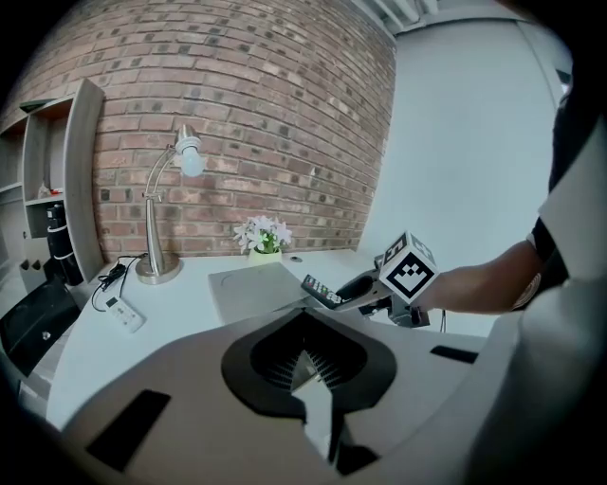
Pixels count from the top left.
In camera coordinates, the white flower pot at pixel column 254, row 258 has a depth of 19 in.
